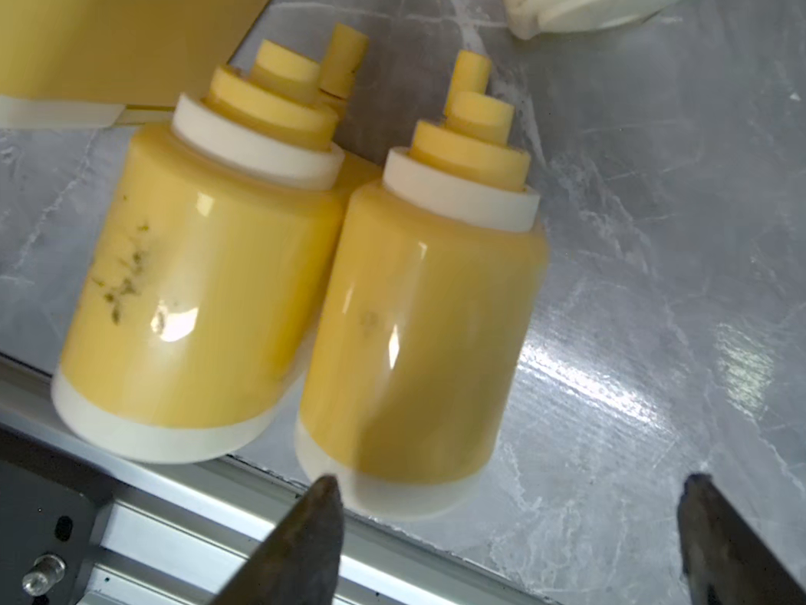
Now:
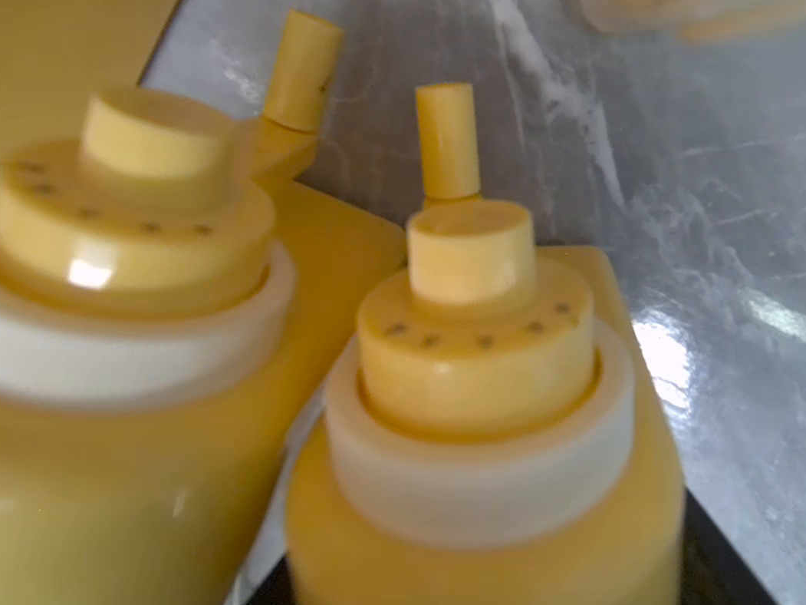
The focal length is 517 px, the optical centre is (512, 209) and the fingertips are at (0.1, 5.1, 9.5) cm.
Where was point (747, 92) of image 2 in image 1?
[622, 92]
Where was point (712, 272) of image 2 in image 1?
[605, 214]
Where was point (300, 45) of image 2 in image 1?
[342, 43]
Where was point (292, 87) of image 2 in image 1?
[335, 69]
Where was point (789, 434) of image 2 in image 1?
[662, 336]
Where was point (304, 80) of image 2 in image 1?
[343, 65]
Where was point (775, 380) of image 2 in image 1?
[651, 295]
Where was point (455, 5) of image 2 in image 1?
[437, 30]
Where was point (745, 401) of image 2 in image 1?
[631, 311]
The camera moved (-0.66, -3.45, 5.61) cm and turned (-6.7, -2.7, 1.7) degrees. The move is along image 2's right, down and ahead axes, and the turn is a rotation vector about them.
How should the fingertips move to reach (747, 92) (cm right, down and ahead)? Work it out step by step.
Same point in image 1: (622, 92)
Lens distortion: small
Corrected for the turn = (622, 92) rotated by (6.7, 2.7, -1.7) degrees = (647, 21)
Parallax in x = 647 - 747 = -100 px
Pixels from centre = 647 - 512 = 135 px
Depth = (focal length · move right - pixels from centre · move ahead) / parallax = (517 · (-0.66) - 135 · 5.61) / (-100) = (-341.22 - 757.35) / (-100) = -1098.57 / (-100) = 11.0 cm
Right of the camera ≈ 5.0 cm
Down from the camera ≈ -2.3 cm
Offset = (right, down, depth) - fingertips = (5.0, -2.3, 11.0) - (0.1, 5.1, 9.5) = (4.9, -7.4, 1.5) cm
Between the fingers? no
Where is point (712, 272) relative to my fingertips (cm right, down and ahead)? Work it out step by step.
Same point in image 1: (605, 214)
Lens distortion: small
Corrected for the turn = (605, 214) rotated by (6.7, 2.7, -1.7) degrees = (630, 150)
Parallax in y = 150 - 272 = -122 px
Pixels from centre = 150 - 209 = -59 px
Depth = (focal length · move down - pixels from centre · move ahead) / parallax = (517 · (-3.45) - (-59) · 5.61) / (-122) = (-1783.65 - (-330.99)) / (-122) = -1452.66 / (-122) = 11.9 cm
Right of the camera = (x - centre x) · depth / focal length = (712 - 512) · 11.9 / 517 = 4.6 cm
Down from the camera = (y - centre y) · depth / focal length = (272 - 209) · 11.9 / 517 = 1.5 cm
Offset = (right, down, depth) - fingertips = (4.6, 1.5, 11.9) - (0.1, 5.1, 9.5) = (4.5, -3.6, 2.4) cm
Between the fingers? no
